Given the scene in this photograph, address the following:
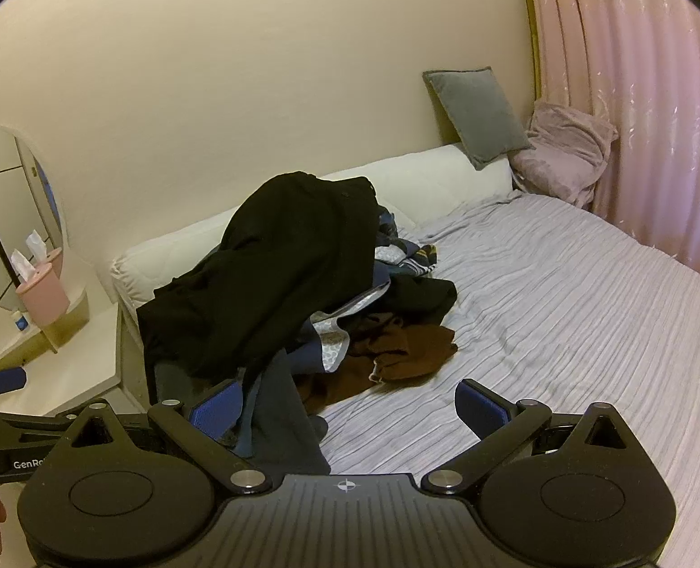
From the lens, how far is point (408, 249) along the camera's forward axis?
674 mm

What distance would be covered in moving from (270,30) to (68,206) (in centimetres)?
69.9

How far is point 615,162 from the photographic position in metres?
1.152

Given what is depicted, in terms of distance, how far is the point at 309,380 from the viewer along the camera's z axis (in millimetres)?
488

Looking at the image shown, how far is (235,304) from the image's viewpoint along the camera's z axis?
1.436 ft

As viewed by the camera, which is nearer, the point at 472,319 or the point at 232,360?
the point at 232,360

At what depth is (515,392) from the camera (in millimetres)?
537

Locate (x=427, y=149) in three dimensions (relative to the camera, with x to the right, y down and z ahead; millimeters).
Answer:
(282, -491, 1133)

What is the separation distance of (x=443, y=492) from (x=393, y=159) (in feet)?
3.520

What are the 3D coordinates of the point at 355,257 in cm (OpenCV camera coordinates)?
(0.8, -3.9, 49.5)

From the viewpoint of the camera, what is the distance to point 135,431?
7.0 cm

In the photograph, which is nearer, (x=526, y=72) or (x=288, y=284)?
(x=288, y=284)

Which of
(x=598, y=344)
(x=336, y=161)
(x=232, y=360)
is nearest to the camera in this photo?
(x=232, y=360)

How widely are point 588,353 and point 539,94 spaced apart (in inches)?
56.92

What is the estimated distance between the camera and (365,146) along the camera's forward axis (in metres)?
1.004

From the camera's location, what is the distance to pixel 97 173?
0.625 m

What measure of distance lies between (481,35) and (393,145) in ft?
2.305

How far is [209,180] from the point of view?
2.624 feet

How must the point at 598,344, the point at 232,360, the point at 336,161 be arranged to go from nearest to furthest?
1. the point at 232,360
2. the point at 598,344
3. the point at 336,161

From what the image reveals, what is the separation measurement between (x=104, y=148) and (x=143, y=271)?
0.334 m

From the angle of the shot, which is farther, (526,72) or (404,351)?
(526,72)

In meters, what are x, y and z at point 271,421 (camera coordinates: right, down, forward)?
(-0.114, 0.201, 0.453)

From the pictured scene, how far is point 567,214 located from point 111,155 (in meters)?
1.450
